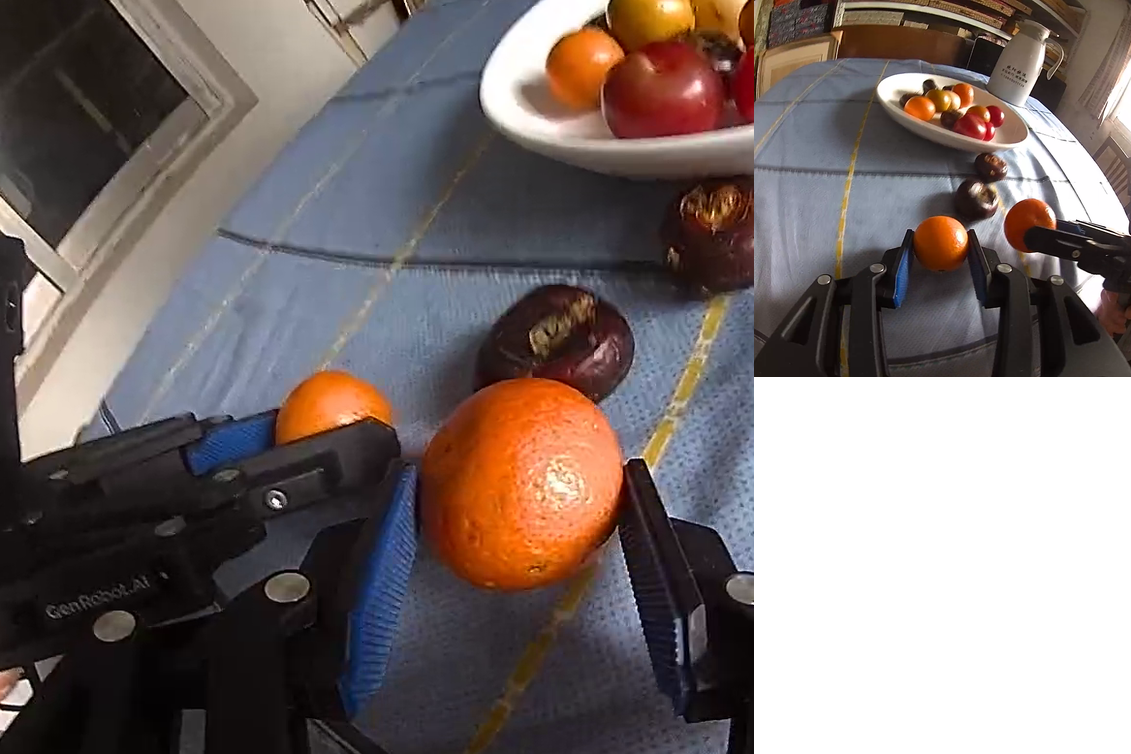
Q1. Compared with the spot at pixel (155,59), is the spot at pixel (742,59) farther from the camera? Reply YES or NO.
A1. NO

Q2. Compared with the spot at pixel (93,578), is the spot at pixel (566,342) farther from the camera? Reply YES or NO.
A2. YES

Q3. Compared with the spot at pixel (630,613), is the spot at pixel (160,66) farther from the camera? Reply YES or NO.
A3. YES

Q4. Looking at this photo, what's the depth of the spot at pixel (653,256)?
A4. Roughly 172 millimetres from the viewpoint.

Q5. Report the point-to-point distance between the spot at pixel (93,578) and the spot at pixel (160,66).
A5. Just about 1442 millimetres.

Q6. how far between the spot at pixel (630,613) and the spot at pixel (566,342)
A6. Roughly 73 millimetres.

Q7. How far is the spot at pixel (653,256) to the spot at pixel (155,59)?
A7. My estimate is 1420 millimetres.

